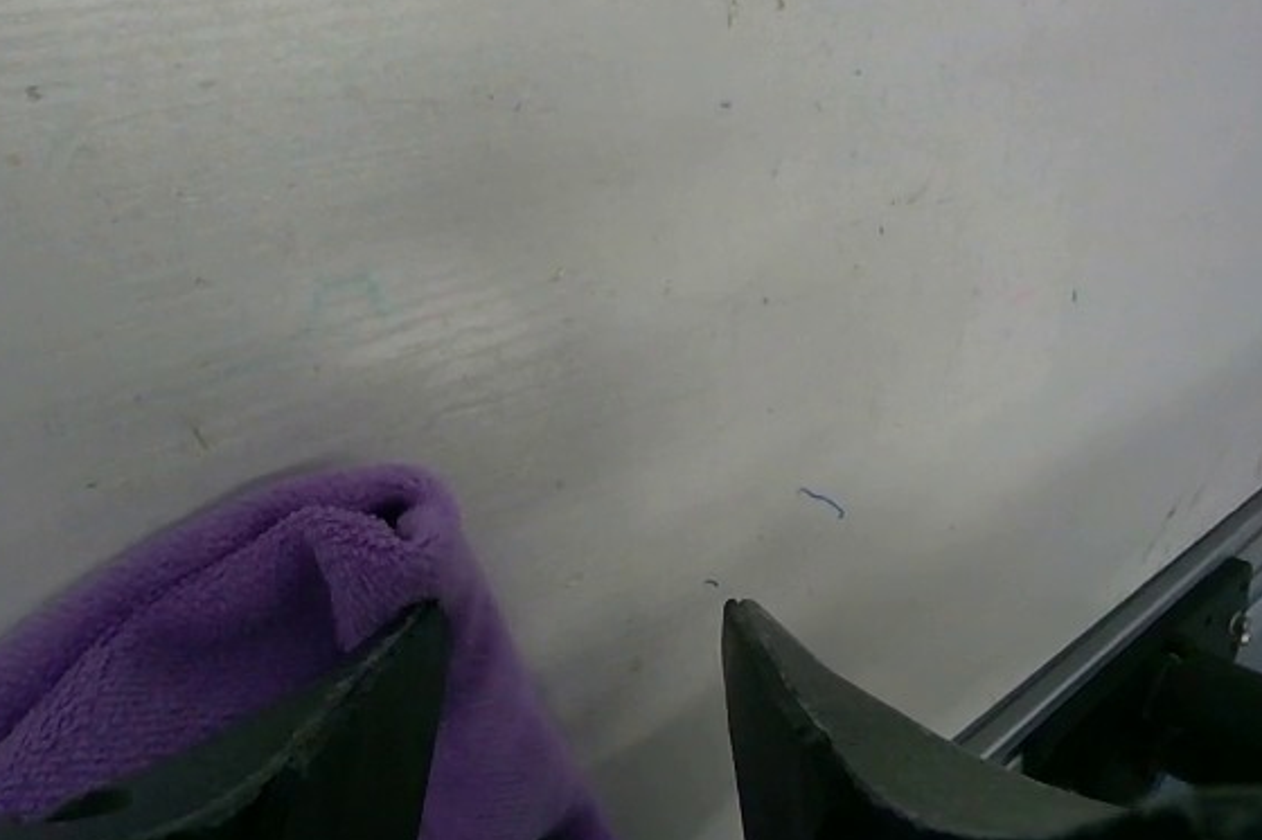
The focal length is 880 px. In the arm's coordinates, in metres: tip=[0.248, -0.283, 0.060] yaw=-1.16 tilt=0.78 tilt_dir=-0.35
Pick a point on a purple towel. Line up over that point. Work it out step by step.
Purple towel: at (246, 602)
Going straight down, the gripper lands at: (459, 519)
Offset right in the image ≈ -0.046 m
Offset up in the image ≈ -0.002 m
Image right, in the arm's axes = (cos(yaw), sin(yaw)) = (cos(-1.16), sin(-1.16)) = (0.399, -0.917)
Image up, in the arm's axes = (-sin(yaw), cos(yaw)) = (0.917, 0.399)
Move = offset right × image right + offset up × image up = -0.046 × (0.399, -0.917) + (-0.002) × (0.917, 0.399) = (-0.020, 0.041) m
Goal = tip + move = (0.248, -0.283) + (-0.020, 0.041) = (0.228, -0.242) m
Length of the move = √((-0.020)² + 0.041²) = 0.046 m
Already lined up (within 0.02 m)? 0.046 ≥ 0.02, so no
